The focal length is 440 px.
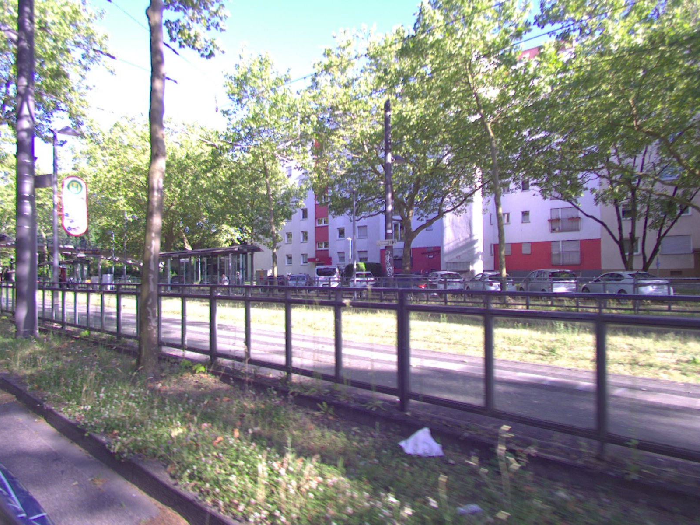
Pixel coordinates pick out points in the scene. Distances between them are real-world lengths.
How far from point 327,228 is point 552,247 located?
81.4ft

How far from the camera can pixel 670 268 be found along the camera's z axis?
32946mm

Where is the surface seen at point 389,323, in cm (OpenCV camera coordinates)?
(110, 163, 1206)

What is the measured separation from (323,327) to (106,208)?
3563 cm

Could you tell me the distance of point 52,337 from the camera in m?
8.05

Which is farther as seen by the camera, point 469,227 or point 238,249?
point 469,227

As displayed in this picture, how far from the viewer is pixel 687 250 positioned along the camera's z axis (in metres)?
32.5

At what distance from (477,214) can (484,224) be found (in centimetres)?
184

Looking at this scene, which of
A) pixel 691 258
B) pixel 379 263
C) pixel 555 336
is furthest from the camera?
pixel 379 263

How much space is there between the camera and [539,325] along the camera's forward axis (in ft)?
36.0

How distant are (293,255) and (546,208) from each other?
29.6 m

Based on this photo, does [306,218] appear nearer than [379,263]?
No

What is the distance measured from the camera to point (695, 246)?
32.1 meters

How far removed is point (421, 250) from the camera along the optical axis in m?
44.7

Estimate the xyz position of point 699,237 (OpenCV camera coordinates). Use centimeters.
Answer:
(2555, -178, 3197)

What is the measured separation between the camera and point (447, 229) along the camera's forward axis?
127ft

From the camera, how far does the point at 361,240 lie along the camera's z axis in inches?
1924

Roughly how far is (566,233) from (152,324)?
35.8 meters

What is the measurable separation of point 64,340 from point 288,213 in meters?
29.8

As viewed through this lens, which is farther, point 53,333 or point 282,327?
point 282,327

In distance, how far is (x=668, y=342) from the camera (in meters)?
8.33

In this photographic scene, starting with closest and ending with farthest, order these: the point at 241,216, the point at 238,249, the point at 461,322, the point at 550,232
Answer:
the point at 461,322 < the point at 238,249 < the point at 550,232 < the point at 241,216

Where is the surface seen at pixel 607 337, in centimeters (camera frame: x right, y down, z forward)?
(536, 151, 913)
